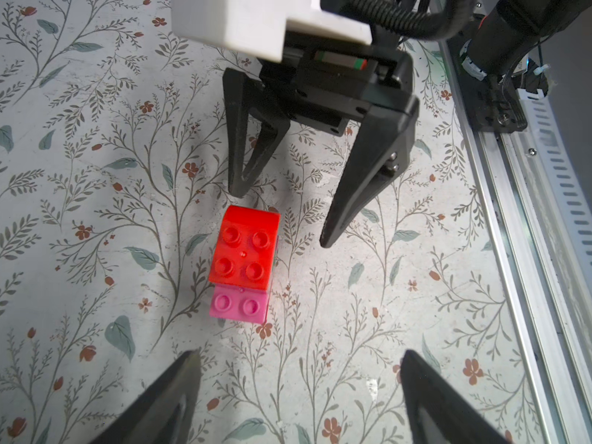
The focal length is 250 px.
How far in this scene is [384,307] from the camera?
0.745 ft

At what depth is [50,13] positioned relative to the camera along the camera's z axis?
0.301 m

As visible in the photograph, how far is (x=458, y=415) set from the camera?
6.3 cm

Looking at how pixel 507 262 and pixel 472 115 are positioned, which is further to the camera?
pixel 472 115

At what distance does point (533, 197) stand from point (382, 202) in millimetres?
180

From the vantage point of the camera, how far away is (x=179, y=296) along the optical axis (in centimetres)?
21.4

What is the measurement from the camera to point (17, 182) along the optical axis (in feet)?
0.762

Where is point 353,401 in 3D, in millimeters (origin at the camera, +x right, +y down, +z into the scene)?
(46, 136, 201)

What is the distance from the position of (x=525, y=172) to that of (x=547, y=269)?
0.107 meters

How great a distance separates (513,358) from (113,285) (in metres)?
0.358

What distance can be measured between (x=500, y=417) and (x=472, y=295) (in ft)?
0.302

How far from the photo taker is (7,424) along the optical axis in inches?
6.93

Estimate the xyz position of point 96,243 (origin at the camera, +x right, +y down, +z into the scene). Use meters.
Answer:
(-0.178, 0.018, 0.222)

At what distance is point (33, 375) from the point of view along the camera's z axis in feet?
0.611

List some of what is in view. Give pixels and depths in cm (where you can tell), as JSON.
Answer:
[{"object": "pink brick", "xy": [238, 308]}, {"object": "curved red brick", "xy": [244, 249], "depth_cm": 15.6}]

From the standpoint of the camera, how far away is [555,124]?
12.65 inches

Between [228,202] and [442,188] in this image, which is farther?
[442,188]

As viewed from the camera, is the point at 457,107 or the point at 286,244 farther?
the point at 457,107
